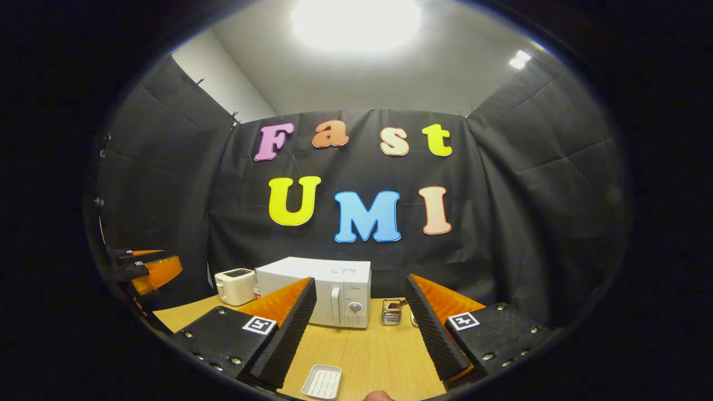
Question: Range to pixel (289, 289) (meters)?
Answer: 0.12 m

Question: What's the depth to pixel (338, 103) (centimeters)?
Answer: 225 cm

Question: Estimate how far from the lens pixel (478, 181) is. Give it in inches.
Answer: 35 in

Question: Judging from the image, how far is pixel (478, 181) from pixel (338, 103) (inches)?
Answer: 90 in

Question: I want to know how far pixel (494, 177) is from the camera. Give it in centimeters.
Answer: 80 cm

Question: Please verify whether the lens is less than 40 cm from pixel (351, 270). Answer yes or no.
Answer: no

